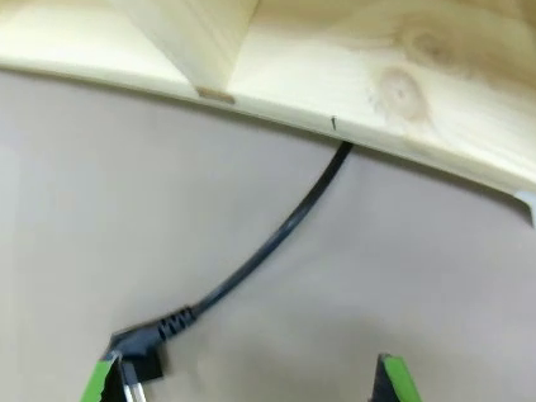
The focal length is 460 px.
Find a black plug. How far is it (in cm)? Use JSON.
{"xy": [134, 345], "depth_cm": 25.8}
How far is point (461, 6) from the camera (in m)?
0.180
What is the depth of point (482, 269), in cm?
22.8
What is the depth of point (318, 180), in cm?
25.5
